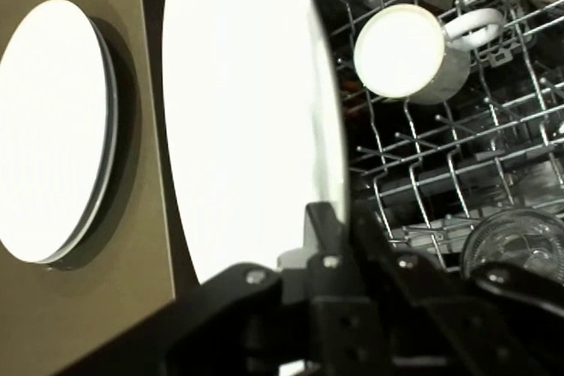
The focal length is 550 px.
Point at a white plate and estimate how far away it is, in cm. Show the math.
Position in the image: (51, 111)
Endpoints: (31, 261), (71, 2)
Span in the image = sqrt((71 - 31)^2 + (261 - 2)^2) = 262 px
Physical span ≈ 19.2 cm
Depth = focal length * physical span / span in the image = 550 * 19.2 / 262 = 40.3 cm
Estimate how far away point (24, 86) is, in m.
0.449
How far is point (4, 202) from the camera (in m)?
0.448
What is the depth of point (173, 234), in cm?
34.8
